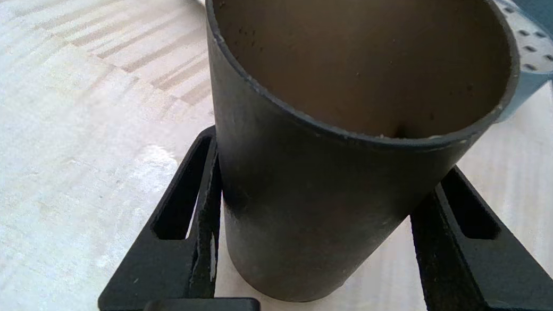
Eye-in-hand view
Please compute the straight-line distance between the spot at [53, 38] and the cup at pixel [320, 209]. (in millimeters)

approx. 232 mm

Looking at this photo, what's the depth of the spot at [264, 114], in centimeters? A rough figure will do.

approx. 9 cm

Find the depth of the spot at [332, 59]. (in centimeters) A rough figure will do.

approx. 16 cm

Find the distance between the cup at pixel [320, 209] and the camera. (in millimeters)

approx. 105 mm

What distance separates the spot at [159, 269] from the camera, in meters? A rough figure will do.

approx. 0.10 m

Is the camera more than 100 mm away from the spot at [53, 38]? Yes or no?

yes

